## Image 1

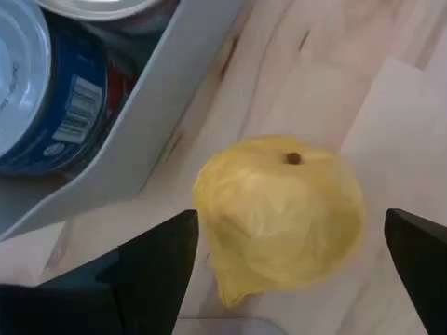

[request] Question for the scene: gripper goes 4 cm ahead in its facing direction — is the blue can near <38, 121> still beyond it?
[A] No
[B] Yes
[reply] [A] No
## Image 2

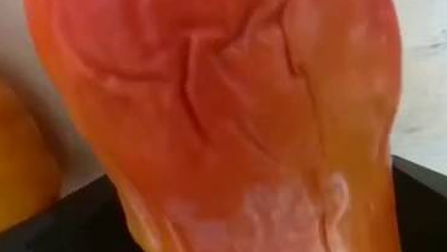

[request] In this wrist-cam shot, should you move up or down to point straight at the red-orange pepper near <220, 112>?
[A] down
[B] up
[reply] [B] up
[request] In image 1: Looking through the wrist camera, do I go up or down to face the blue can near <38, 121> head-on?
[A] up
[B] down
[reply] [A] up
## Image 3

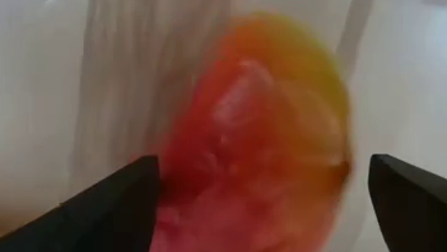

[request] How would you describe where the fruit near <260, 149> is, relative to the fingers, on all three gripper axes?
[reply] left by 0.2 cm, then up by 0.4 cm, then forward by 0.7 cm
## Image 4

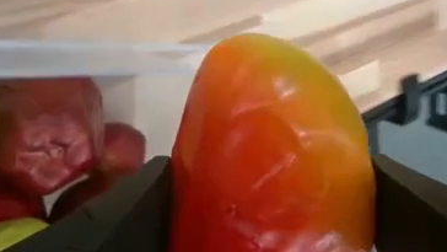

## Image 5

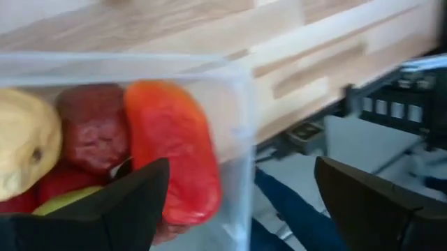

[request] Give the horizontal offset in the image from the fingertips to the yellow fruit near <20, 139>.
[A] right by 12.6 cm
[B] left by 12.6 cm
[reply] [B] left by 12.6 cm
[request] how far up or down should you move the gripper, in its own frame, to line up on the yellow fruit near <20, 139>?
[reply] up by 0.6 cm
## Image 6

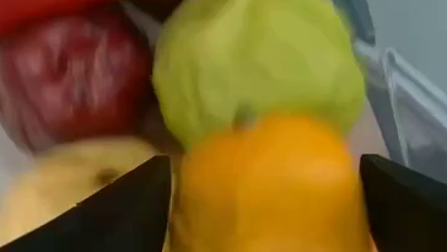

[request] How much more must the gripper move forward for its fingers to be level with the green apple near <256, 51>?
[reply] 1.2 cm
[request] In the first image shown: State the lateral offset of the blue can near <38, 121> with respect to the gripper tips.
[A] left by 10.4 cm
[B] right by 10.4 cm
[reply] [A] left by 10.4 cm
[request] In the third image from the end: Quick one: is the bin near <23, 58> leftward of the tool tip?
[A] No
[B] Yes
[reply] [B] Yes
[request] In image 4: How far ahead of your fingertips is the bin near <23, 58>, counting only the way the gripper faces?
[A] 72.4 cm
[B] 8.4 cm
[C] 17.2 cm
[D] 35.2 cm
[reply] [C] 17.2 cm
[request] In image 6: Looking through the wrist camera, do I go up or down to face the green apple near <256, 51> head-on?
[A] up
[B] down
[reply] [A] up
